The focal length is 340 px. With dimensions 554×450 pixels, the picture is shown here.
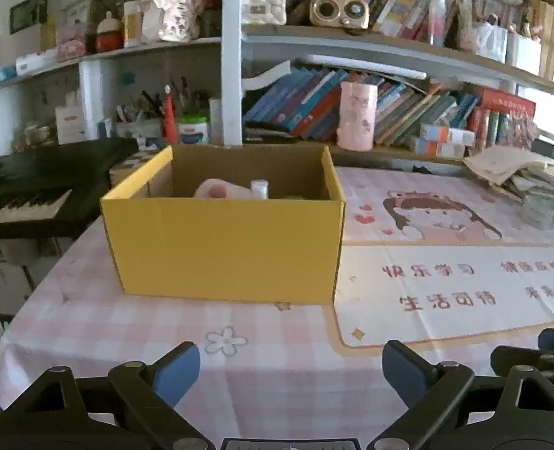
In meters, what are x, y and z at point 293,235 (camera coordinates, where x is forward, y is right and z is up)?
(0.318, 0.015, -0.010)

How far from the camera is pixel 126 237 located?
329 millimetres

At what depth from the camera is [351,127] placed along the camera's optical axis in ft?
2.555

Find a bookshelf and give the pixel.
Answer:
(383, 102)

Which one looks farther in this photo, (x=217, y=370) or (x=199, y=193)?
(x=199, y=193)

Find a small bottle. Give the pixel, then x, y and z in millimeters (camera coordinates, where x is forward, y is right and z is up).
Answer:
(259, 188), at (333, -17, 35)

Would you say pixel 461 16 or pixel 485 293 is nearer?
pixel 485 293

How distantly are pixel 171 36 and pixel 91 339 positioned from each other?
64.2cm

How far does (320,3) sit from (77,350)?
0.788 metres

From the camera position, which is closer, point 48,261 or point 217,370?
point 217,370

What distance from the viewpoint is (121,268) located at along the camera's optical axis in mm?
347

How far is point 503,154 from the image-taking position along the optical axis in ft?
2.363

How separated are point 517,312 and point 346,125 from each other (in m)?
0.580

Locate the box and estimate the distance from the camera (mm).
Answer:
(224,226), 317 mm

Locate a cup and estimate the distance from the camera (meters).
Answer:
(357, 116), 0.763 meters

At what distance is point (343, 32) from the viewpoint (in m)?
0.682

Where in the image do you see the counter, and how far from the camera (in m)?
(116,327), 0.316 m

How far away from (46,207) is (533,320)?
0.825 m

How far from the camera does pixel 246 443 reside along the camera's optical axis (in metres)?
0.057

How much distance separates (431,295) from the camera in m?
0.370

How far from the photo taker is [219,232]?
32.0 centimetres

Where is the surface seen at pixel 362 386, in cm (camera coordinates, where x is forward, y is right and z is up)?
(28.3, 7.9, -14.8)
